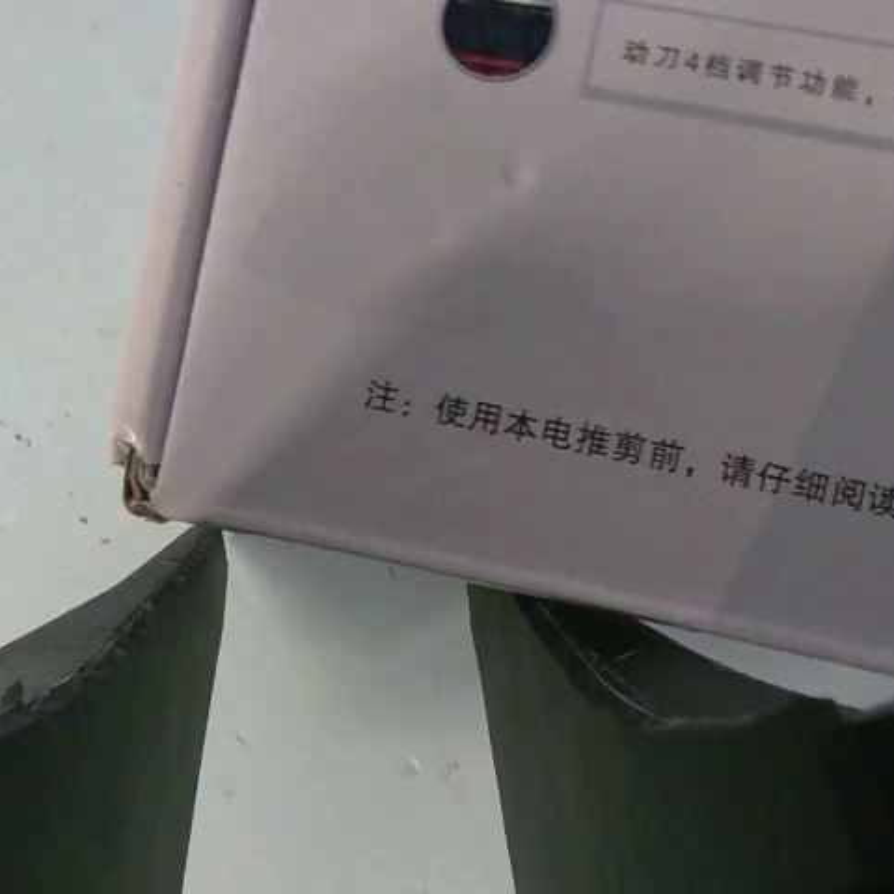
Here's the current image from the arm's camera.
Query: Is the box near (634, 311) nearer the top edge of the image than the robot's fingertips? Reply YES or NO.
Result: YES.
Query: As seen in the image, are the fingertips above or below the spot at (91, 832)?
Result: Above.
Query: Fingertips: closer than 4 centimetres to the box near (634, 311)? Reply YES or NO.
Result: NO.
